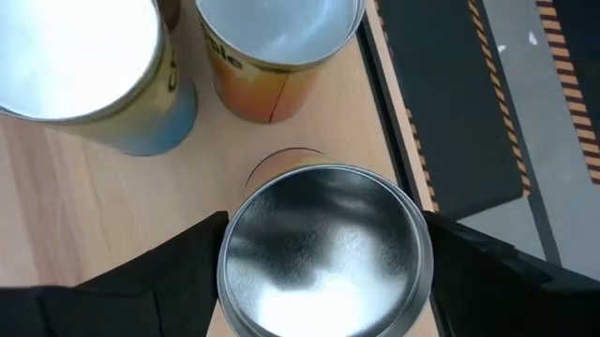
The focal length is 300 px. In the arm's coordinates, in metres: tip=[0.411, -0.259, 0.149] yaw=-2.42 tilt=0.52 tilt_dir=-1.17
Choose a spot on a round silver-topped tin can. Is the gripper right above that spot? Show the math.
Round silver-topped tin can: at (322, 248)
Spot straight below the gripper: (328, 220)
Error right in the picture ≈ -0.006 m
Error up in the picture ≈ -0.008 m
Picture right, in the arm's axes = (cos(yaw), sin(yaw)) = (cos(-2.42), sin(-2.42)) = (-0.751, -0.661)
Picture up, in the arm's axes = (-sin(yaw), cos(yaw)) = (0.661, -0.751)
Move = error right · picture right + error up · picture up = -0.006 · (-0.751, -0.661) + (-0.008) · (0.661, -0.751) = (-0.001, 0.010) m
Target = tip + move = (0.411, -0.259) + (-0.001, 0.010) = (0.410, -0.249) m
Length of the move = √((-0.001)² + 0.010²) = 0.010 m
Lined up (within 0.02 m)? 0.010 < 0.02, so yes
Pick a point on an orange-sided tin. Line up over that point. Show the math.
Orange-sided tin: at (272, 42)
Spot straight below the gripper: (328, 220)
Error right in the picture ≈ -0.022 m
Error up in the picture ≈ 0.063 m
Picture right, in the arm's axes = (cos(yaw), sin(yaw)) = (cos(-2.42), sin(-2.42)) = (-0.751, -0.661)
Picture up, in the arm's axes = (-sin(yaw), cos(yaw)) = (0.661, -0.751)
Move = error right · picture right + error up · picture up = -0.022 · (-0.751, -0.661) + 0.063 · (0.661, -0.751) = (0.058, -0.033) m
Target = tip + move = (0.411, -0.259) + (0.058, -0.033) = (0.469, -0.292) m
Length of the move = √(0.058² + (-0.033)²) = 0.067 m
Already lined up (within 0.02 m)? 0.067 ≥ 0.02, so no
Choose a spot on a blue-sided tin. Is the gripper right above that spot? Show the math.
Blue-sided tin: at (76, 56)
Spot straight below the gripper: (328, 220)
Error right in the picture ≈ -0.088 m
Error up in the picture ≈ 0.055 m
Picture right, in the arm's axes = (cos(yaw), sin(yaw)) = (cos(-2.42), sin(-2.42)) = (-0.751, -0.661)
Picture up, in the arm's axes = (-sin(yaw), cos(yaw)) = (0.661, -0.751)
Move = error right · picture right + error up · picture up = -0.088 · (-0.751, -0.661) + 0.055 · (0.661, -0.751) = (0.102, 0.017) m
Target = tip + move = (0.411, -0.259) + (0.102, 0.017) = (0.513, -0.242) m
Length of the move = √(0.102² + 0.017²) = 0.103 m
Lined up (within 0.02 m)? 0.103 ≥ 0.02, so no
